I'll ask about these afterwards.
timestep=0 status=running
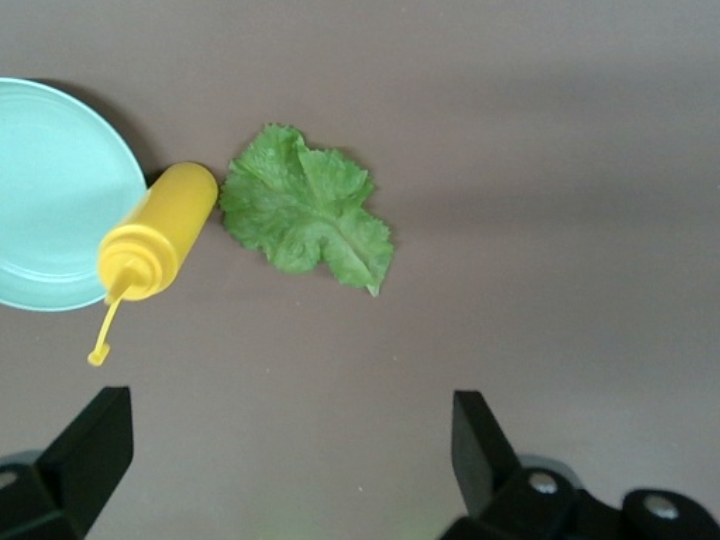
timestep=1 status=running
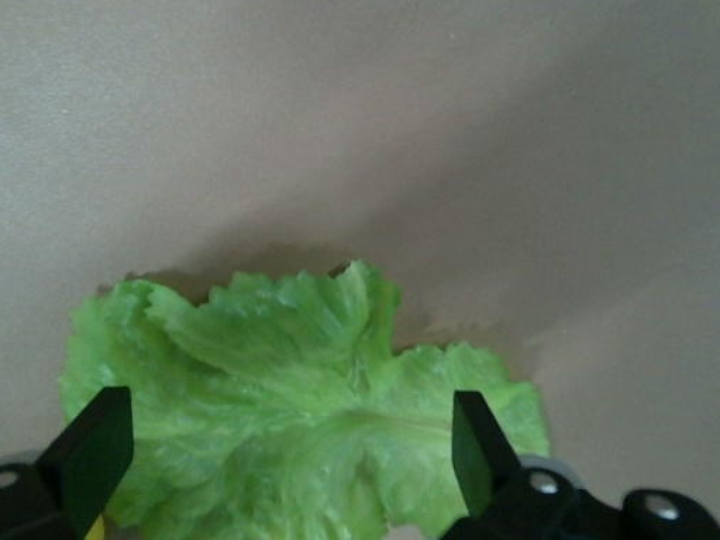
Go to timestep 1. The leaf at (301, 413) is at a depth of seven inches.
